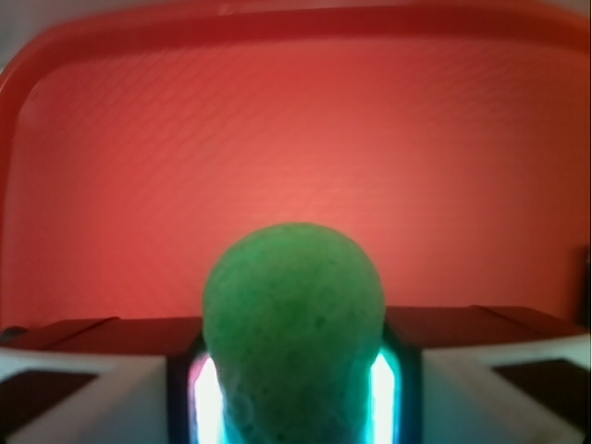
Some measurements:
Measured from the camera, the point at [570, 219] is 5.7 inches away.
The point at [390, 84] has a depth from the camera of 6.2 inches.
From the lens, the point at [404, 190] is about 6.1 inches away.
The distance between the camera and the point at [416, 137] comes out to 6.1 inches.
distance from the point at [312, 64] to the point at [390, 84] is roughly 1.7 inches
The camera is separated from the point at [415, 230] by 6.0 inches.
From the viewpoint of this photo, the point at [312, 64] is 6.4 inches away.
